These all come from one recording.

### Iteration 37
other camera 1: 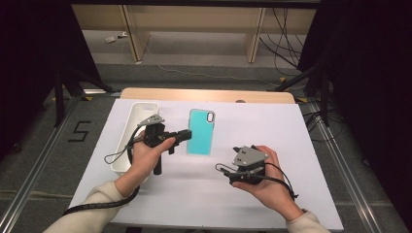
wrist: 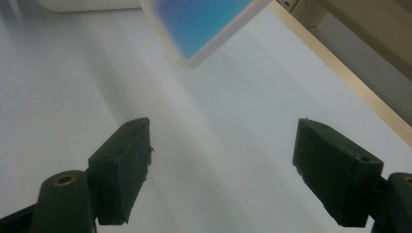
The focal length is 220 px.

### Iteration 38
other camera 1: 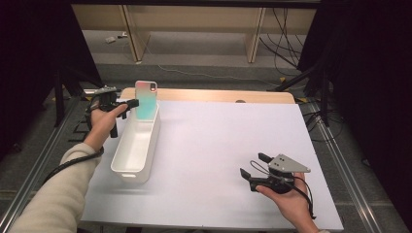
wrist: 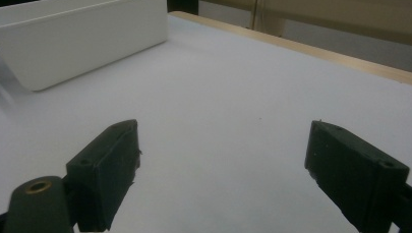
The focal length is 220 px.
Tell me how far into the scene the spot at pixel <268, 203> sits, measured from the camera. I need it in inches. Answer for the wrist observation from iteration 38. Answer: 7.5 inches.
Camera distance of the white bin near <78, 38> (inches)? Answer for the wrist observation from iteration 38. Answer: 12.4 inches.
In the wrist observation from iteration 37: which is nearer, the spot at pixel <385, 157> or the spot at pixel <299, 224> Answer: The spot at pixel <299, 224>.
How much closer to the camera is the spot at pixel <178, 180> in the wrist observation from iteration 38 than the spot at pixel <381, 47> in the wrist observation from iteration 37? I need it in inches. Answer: 45.3 inches.
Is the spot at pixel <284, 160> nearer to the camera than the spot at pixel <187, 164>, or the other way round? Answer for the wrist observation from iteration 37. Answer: The spot at pixel <187, 164>.
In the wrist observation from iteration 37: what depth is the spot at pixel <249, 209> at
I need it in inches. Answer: 7.9 inches.
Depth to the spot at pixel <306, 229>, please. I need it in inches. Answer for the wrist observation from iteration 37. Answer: 8.2 inches.
